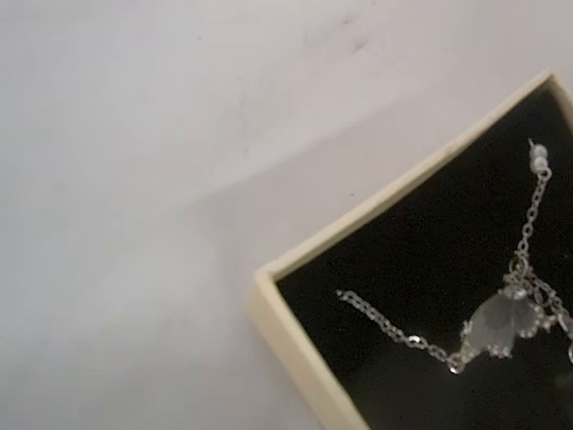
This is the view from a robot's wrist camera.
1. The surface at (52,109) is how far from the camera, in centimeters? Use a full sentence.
Seen from the camera, the surface at (52,109) lies at a depth of 14.4 centimeters.
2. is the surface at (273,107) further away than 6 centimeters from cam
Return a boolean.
True
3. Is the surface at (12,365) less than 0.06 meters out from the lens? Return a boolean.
False
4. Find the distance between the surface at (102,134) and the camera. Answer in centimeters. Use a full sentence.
The depth of the surface at (102,134) is 14.3 centimeters.
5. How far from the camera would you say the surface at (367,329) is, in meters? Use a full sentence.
From the lens, the surface at (367,329) is about 0.115 meters away.
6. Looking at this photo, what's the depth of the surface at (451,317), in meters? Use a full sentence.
The surface at (451,317) lies at roughly 0.117 meters from the camera.
